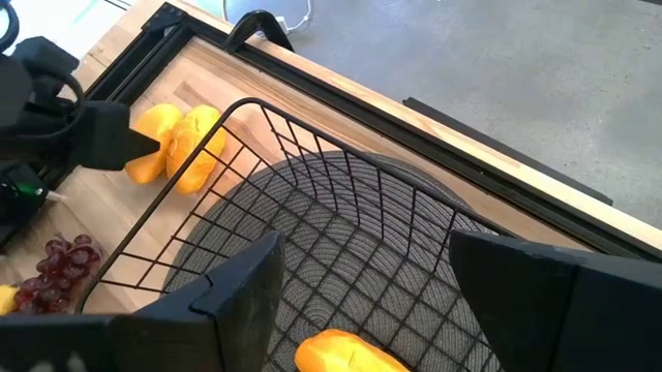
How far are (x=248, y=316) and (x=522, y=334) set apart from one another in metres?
0.06

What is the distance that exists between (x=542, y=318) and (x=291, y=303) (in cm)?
30.0

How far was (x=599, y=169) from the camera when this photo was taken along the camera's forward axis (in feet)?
3.62

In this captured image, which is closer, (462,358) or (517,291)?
(517,291)

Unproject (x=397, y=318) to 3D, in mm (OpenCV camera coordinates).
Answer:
(55, 121, 306)

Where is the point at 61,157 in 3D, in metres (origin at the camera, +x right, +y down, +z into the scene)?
(-0.269, -0.028, 0.324)

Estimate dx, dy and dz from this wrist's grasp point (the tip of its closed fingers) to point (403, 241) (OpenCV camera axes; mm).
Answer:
(55, 35, 223)

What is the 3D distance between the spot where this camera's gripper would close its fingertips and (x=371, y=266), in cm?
22.9

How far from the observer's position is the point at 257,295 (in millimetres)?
79

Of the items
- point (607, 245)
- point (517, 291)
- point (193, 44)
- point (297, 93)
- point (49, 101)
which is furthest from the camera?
point (193, 44)

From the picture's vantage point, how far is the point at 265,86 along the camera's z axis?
45.2 cm

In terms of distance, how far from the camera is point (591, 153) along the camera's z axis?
1128 mm

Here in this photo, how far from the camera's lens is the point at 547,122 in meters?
1.21

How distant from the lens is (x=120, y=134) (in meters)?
0.32

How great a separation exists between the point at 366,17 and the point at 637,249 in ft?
5.27

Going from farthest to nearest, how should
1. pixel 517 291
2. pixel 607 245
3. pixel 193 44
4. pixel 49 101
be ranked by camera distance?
pixel 193 44
pixel 49 101
pixel 607 245
pixel 517 291

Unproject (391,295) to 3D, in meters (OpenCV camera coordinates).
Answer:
(0.051, 0.102, 0.317)

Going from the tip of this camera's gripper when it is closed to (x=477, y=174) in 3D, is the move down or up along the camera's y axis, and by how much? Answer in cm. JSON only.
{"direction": "up", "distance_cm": 3.1}

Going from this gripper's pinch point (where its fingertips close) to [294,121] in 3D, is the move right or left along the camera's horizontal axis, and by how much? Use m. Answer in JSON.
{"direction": "left", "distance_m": 0.044}

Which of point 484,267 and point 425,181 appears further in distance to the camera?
point 425,181

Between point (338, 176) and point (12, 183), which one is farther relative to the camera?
point (12, 183)

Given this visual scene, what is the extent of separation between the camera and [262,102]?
0.907 ft

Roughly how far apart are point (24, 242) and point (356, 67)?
1.33 meters

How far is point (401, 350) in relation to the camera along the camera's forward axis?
298mm

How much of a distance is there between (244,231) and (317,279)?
102 mm

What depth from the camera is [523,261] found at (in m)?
0.07

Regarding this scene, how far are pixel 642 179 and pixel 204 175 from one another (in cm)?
131.2
